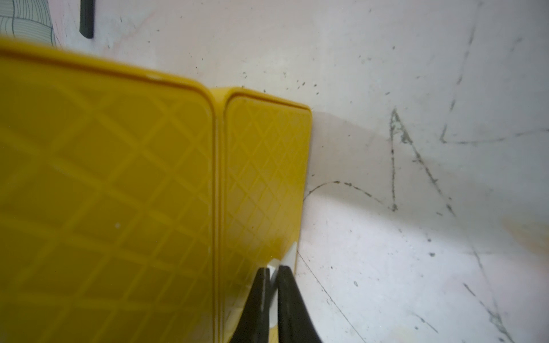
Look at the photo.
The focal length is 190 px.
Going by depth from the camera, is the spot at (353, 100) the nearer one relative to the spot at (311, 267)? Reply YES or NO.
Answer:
YES.
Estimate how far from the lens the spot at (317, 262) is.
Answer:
Estimated at 13.7 centimetres.
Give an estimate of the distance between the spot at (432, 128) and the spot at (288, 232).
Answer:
It comes to 9.2 centimetres.
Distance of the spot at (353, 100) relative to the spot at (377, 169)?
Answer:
3.8 centimetres
